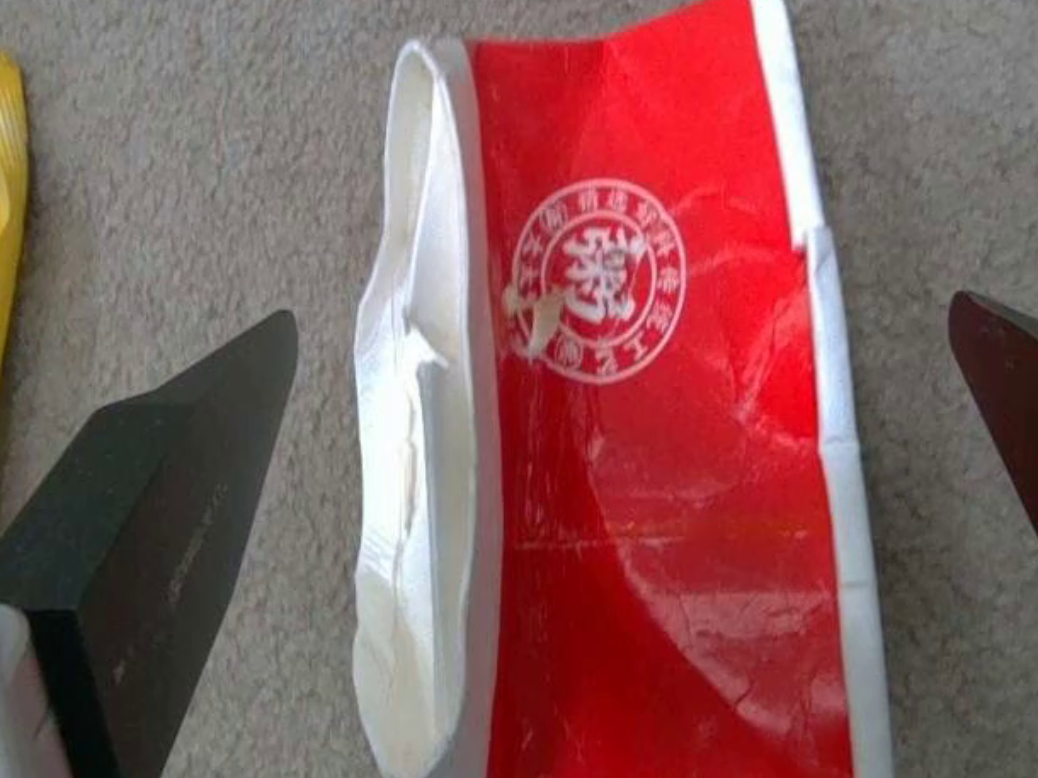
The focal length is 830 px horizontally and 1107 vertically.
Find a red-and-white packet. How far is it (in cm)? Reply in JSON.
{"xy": [620, 652], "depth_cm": 15.4}
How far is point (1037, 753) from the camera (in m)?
0.149
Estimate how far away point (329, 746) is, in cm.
17.3
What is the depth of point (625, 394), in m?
0.170
